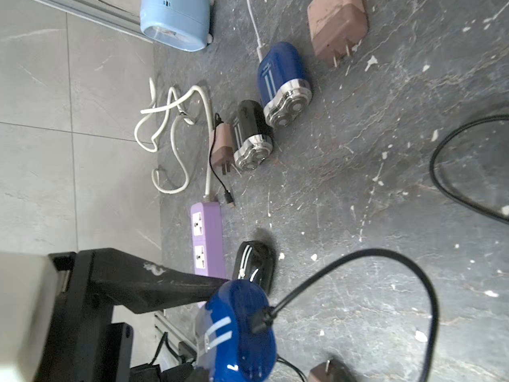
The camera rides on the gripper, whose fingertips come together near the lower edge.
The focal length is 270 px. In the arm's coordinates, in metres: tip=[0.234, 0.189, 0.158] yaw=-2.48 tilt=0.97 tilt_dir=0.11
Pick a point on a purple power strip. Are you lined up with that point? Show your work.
Purple power strip: pixel (207, 210)
Spot straight below the gripper: (442, 301)
Offset right in the picture ≈ -0.322 m
Offset up in the picture ≈ 0.066 m
Picture right, in the arm's axes = (cos(yaw), sin(yaw)) = (cos(-2.48), sin(-2.48)) = (-0.789, -0.614)
Picture up, in the arm's axes = (-sin(yaw), cos(yaw)) = (0.614, -0.789)
Move = offset right × picture right + offset up × picture up = -0.322 × (-0.789, -0.614) + 0.066 × (0.614, -0.789) = (0.295, 0.146) m
Target = tip + move = (0.234, 0.189) + (0.295, 0.146) = (0.529, 0.335) m
Length of the move = √(0.295² + 0.146²) = 0.329 m
Lined up (within 0.02 m)? 0.329 ≥ 0.02, so no
